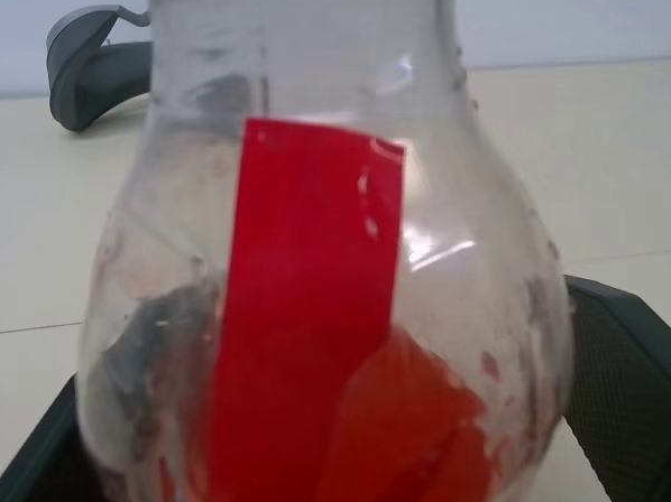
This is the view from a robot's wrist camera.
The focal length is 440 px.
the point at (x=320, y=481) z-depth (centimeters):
6
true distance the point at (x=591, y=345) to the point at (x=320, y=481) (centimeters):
5
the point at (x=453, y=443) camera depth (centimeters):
7
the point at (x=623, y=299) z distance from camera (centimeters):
7
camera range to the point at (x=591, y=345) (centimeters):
7
